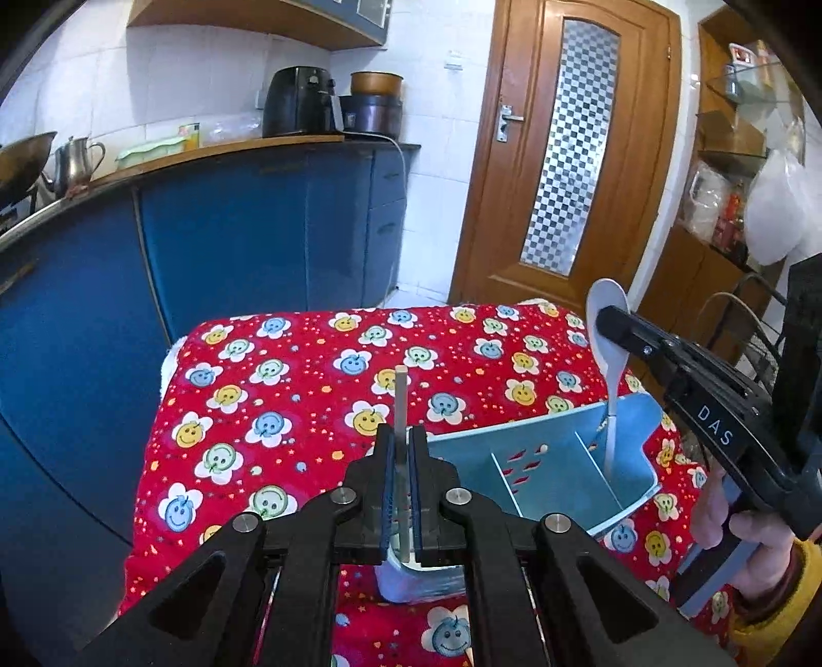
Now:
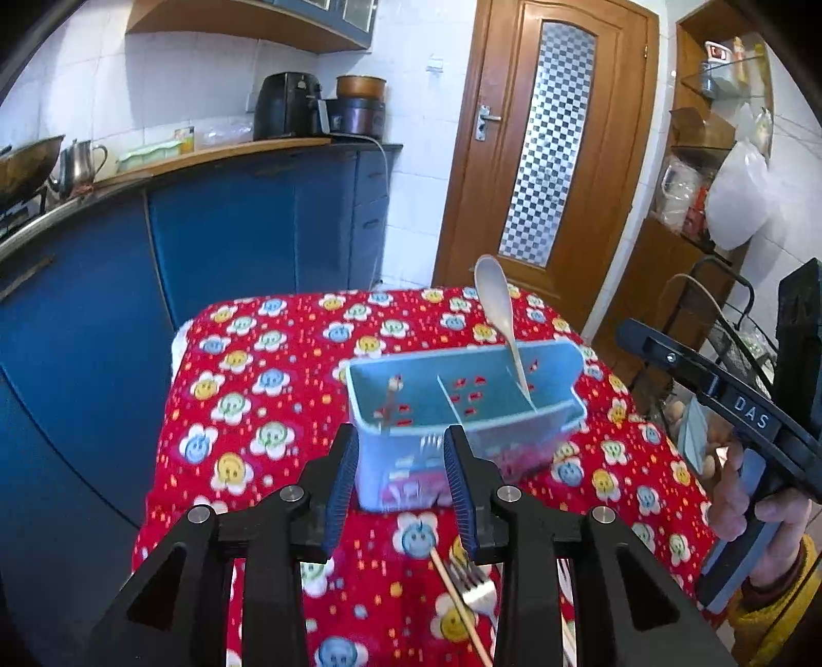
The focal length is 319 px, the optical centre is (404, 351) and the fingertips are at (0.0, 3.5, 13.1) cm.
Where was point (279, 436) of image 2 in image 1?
[278, 505]
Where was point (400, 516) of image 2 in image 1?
[431, 611]
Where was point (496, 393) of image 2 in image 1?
[561, 464]
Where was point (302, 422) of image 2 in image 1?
[307, 486]
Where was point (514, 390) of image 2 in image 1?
[588, 467]
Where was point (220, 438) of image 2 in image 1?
[205, 502]
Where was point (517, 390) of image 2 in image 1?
[592, 469]
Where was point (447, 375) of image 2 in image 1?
[502, 448]
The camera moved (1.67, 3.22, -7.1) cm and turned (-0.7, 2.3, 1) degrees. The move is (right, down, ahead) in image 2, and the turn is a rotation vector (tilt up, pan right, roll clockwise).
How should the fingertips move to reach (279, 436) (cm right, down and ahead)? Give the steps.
Same point in image 1: (278, 505)
Lens distortion: too large to triangulate
Estimated depth ≈ 26.4 cm
Right of the camera ≈ -11.2 cm
Down from the camera ≈ 7.7 cm
From the fingertips = (right, down, depth) − fingertips = (-11.2, 7.7, 26.4) − (0.0, 3.5, 13.1) = (-11.2, 4.2, 13.3) cm
If I closed now, would that point be between the fingertips? no
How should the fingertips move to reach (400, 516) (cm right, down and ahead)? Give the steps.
Same point in image 1: (431, 611)
Lens distortion: too large to triangulate
Estimated depth ≈ 22.2 cm
Right of the camera ≈ -0.3 cm
Down from the camera ≈ 12.8 cm
From the fingertips = (right, down, depth) − fingertips = (-0.3, 12.8, 22.2) − (0.0, 3.5, 13.1) = (-0.3, 9.3, 9.1) cm
If I closed now, would that point be between the fingertips? no
